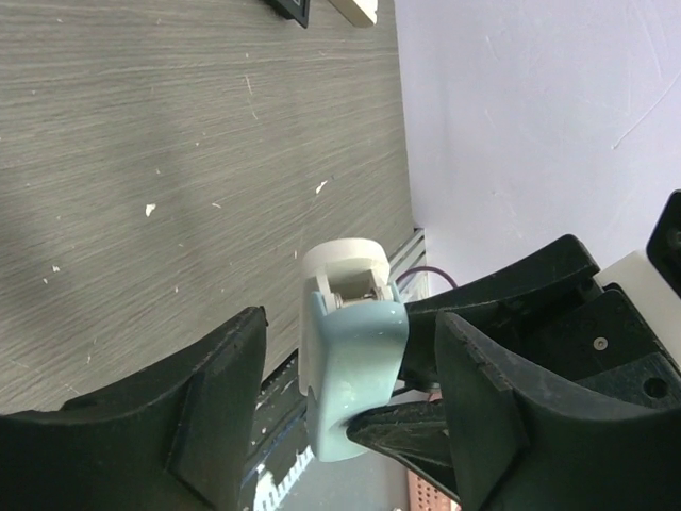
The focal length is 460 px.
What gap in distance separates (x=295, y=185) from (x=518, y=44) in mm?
415

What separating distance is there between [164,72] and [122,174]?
0.082 meters

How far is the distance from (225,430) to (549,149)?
697mm

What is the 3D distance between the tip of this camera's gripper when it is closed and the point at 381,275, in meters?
0.017

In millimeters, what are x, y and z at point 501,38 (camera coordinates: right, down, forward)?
(233, -313, 654)

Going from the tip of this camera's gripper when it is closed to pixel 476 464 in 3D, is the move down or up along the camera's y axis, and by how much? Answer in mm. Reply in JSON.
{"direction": "down", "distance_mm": 25}

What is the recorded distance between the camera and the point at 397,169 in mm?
726

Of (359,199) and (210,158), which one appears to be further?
(359,199)

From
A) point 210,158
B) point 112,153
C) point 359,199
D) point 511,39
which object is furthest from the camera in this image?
point 511,39

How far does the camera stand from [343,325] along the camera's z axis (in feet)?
0.457

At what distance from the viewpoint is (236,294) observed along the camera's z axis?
1.329 feet

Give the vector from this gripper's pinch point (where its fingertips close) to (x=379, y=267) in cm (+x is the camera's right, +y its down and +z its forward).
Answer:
(1.0, -1.5, 0.2)

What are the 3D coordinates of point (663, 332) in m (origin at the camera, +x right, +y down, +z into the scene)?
(0.133, 0.032, 0.182)

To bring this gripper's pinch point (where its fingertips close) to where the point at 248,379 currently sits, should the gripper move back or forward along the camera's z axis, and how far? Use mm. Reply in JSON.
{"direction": "back", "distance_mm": 29}

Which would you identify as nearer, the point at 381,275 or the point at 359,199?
the point at 381,275

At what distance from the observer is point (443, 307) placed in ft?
0.668

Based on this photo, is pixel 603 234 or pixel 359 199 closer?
pixel 359 199

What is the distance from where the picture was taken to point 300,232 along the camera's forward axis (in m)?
0.489

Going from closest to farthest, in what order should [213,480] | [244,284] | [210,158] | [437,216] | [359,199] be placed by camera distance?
1. [213,480]
2. [210,158]
3. [244,284]
4. [359,199]
5. [437,216]

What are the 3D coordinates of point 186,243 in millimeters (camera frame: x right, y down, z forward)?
(-116, -9, 352)

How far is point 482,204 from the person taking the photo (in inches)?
29.68

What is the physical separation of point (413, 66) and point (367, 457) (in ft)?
1.962

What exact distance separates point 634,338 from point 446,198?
61.6 cm

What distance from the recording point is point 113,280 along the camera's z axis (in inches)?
11.79

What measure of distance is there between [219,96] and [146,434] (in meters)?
0.355

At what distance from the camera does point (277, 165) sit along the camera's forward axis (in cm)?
44.8

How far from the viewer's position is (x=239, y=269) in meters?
0.407
